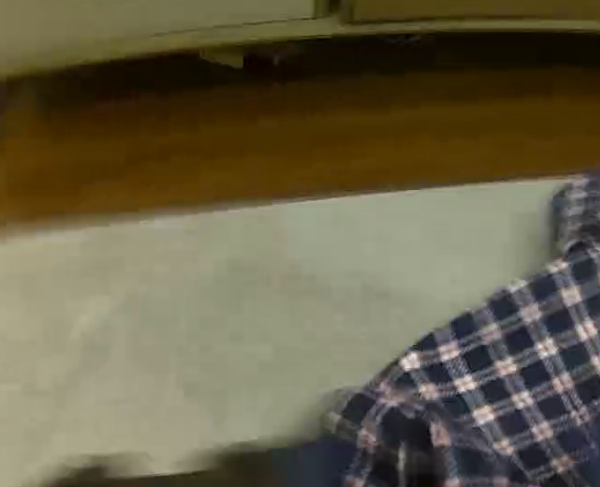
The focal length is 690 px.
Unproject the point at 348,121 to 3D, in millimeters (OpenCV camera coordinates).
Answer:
(80, -209, 1181)

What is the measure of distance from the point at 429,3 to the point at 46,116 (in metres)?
0.758

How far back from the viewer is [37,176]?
1154 millimetres

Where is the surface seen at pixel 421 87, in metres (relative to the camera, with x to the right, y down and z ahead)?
(0.218, -0.291, 1.251)

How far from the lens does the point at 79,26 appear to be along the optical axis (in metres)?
1.100

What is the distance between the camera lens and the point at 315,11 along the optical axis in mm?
1090

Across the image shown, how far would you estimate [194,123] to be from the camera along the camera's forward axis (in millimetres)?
1220

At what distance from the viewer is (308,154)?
1.125m

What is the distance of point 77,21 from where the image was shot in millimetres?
1095

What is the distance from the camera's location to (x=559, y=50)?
134.3cm

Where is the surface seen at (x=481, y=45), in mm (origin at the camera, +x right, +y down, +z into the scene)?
(363, -414, 1361)

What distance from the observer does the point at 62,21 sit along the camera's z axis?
1.094m

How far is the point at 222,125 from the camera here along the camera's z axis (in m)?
1.203

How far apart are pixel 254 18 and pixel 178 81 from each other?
290 millimetres

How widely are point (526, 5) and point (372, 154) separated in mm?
358

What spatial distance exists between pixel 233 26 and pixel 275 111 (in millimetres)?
184
